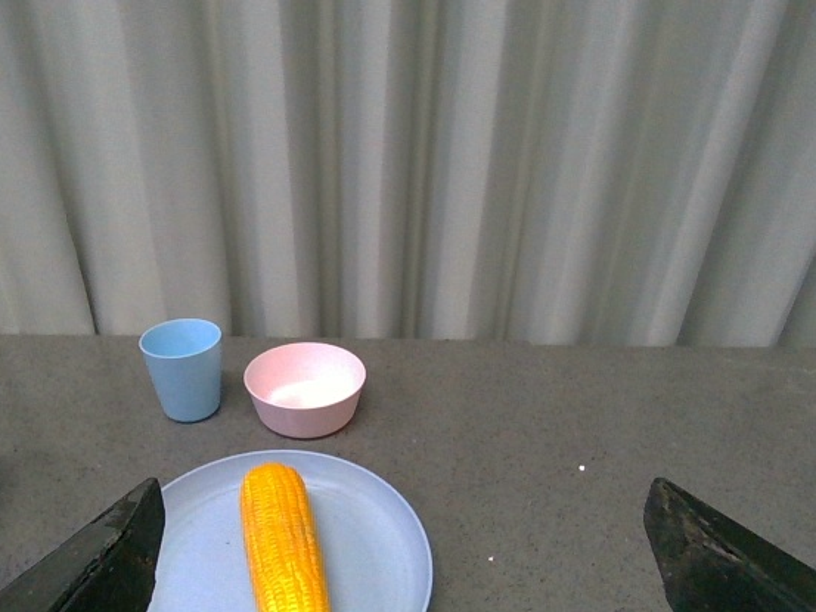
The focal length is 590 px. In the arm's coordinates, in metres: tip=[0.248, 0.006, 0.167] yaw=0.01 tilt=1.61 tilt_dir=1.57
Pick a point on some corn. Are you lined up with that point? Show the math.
Corn: at (282, 552)
Going straight down, the gripper lands: below the picture
Offset right in the picture ~ -0.052 m
Offset up in the picture ~ 0.202 m
Picture right, in the arm's axes = (cos(yaw), sin(yaw)) = (cos(0.01), sin(0.01)) = (1.000, 0.010)
Picture up, in the arm's axes = (-sin(yaw), cos(yaw)) = (-0.010, 1.000)
Move = offset right * picture right + offset up * picture up = -0.052 * (1.000, 0.010) + 0.202 * (-0.010, 1.000) = (-0.054, 0.201) m
New position = tip + move = (0.248, 0.006) + (-0.054, 0.201) = (0.194, 0.207) m
Length of the move = sqrt((-0.054)**2 + 0.201**2) = 0.208 m
Lined up (within 0.02 m)? 0.208 >= 0.02, so no
